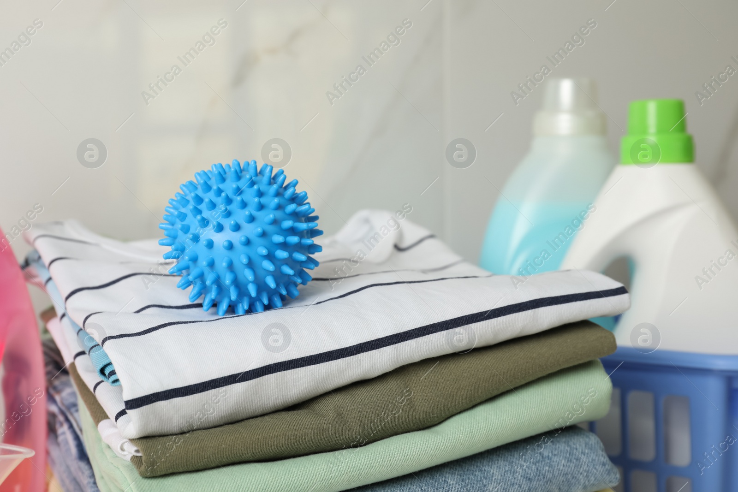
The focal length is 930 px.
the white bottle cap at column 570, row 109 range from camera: 0.65 m
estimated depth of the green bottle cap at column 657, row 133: 0.57 m
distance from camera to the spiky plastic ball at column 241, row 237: 0.44 m
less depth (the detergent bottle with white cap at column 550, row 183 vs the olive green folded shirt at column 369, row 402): The olive green folded shirt
